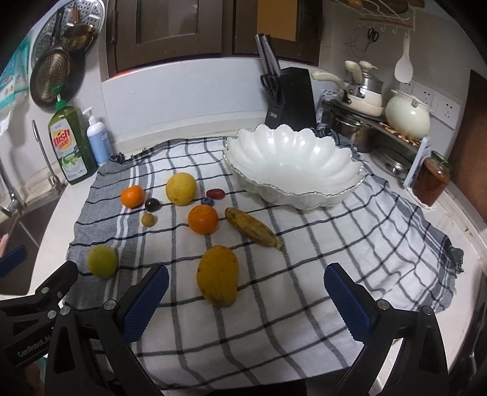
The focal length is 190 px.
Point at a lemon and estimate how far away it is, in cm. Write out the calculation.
Pixel: (181, 185)
Edge pixels: (181, 172), (181, 205)
Apparent size = 205 − 172 = 33 px
Physical size ≈ 5.6 cm
Distance = focal length × physical size ÷ apparent size = 190 × 5.6 ÷ 33 = 32.2 cm
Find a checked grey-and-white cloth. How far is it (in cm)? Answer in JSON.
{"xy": [283, 329], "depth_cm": 18.3}
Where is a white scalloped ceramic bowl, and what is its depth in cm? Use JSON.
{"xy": [300, 169], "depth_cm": 42.1}
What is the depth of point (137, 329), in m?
0.062
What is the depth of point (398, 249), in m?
0.257
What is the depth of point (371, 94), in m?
0.409
